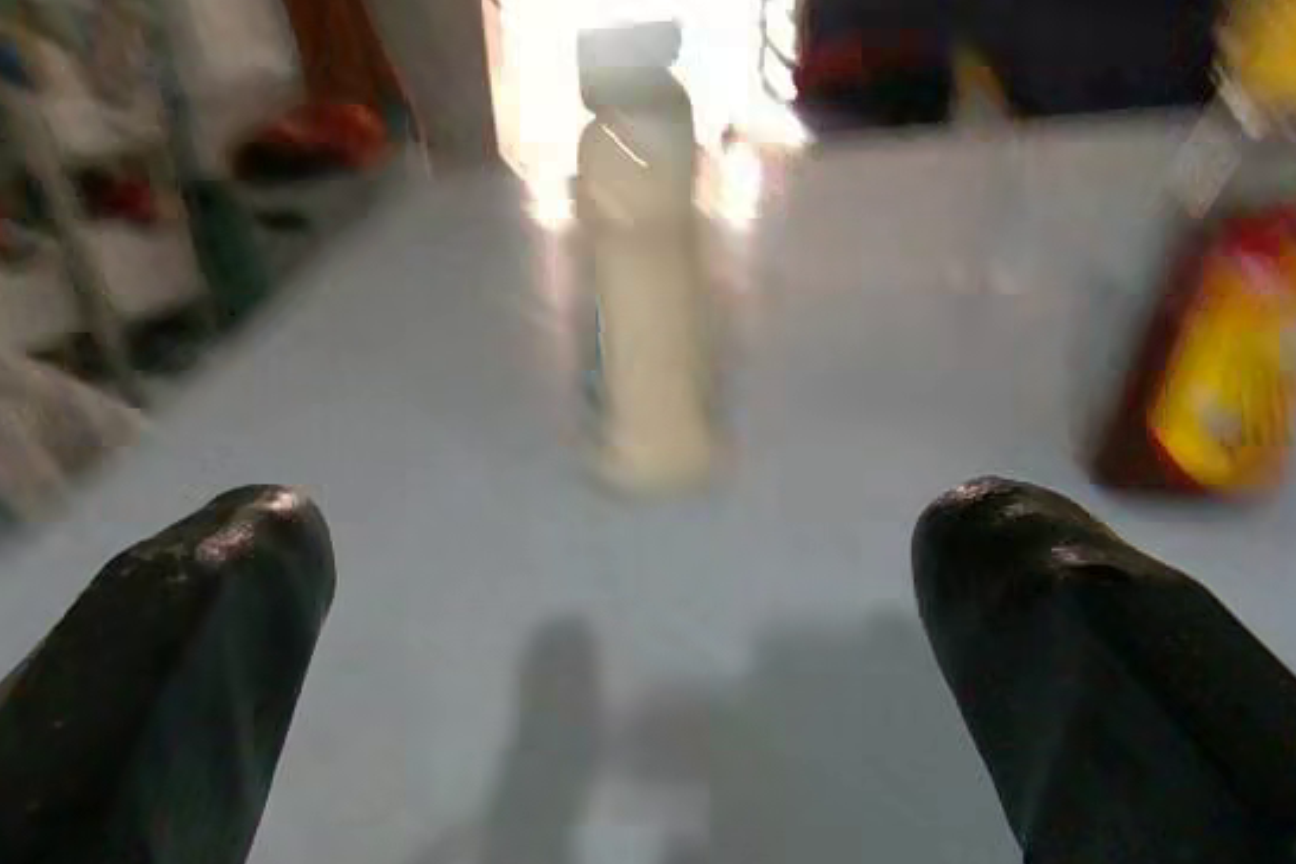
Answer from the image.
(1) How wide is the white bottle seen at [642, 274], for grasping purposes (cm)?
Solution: ~3.3 cm
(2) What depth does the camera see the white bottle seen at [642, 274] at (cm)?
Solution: ~28.3 cm
